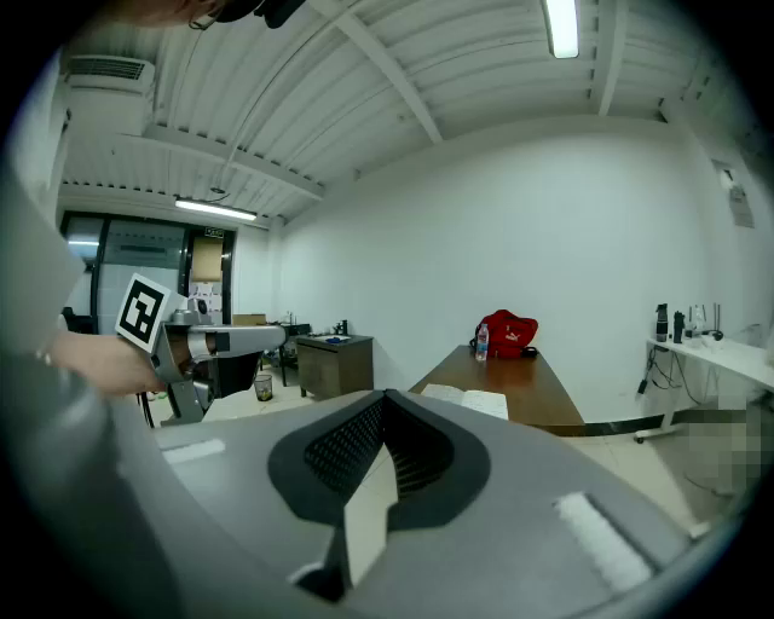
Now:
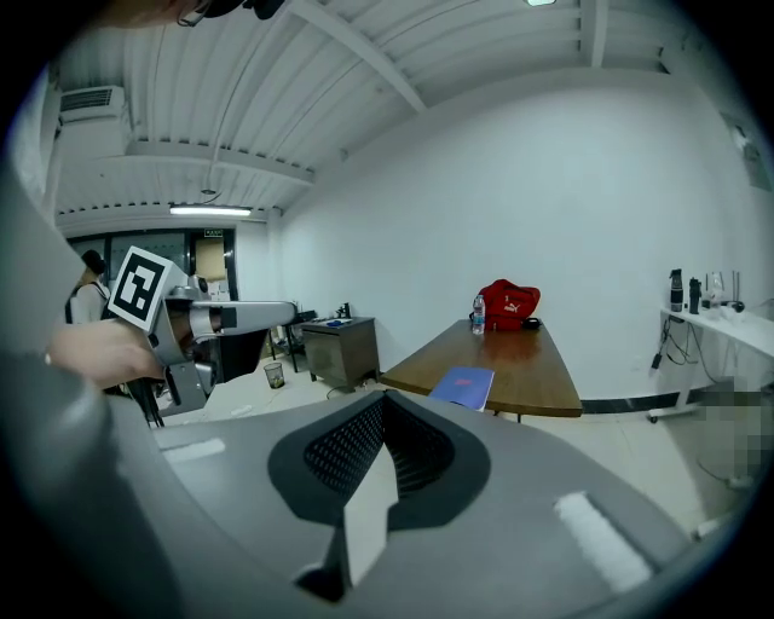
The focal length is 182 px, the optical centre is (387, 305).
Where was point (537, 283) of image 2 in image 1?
[535, 315]
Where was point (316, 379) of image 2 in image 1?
[306, 394]
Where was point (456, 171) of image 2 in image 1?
[465, 204]
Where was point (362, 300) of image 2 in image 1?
[360, 318]
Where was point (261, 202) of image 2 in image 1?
[267, 209]
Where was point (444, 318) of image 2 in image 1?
[444, 343]
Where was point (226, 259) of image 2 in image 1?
[223, 261]
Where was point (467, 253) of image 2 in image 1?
[470, 282]
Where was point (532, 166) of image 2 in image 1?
[536, 206]
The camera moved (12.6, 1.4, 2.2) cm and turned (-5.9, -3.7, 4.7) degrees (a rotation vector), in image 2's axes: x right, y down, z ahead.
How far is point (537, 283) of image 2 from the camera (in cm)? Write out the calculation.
Same point in image 1: (535, 315)
Lens distortion: too large to triangulate
Depth by eye ≈ 101.3 cm
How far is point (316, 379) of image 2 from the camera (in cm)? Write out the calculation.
Same point in image 1: (306, 394)
Lens distortion: too large to triangulate
Depth by eye ≈ 216.3 cm
